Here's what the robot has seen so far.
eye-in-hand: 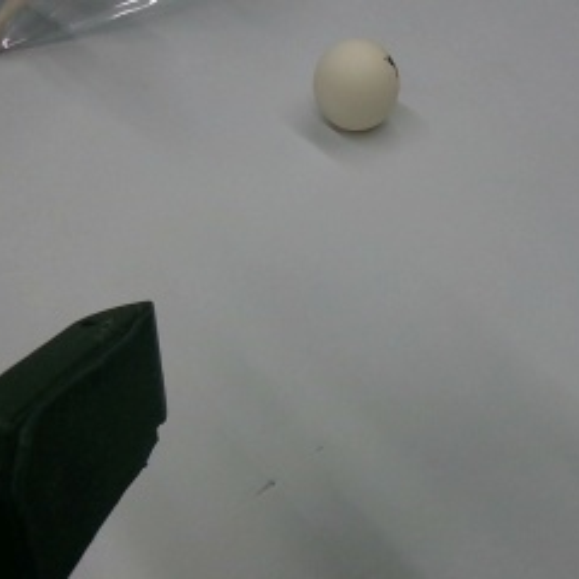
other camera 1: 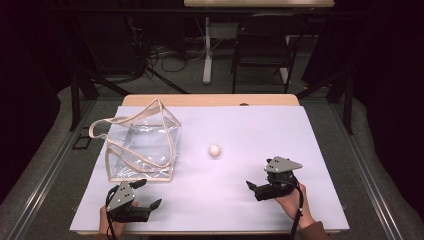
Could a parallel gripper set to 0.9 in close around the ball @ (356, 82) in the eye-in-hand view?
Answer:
no
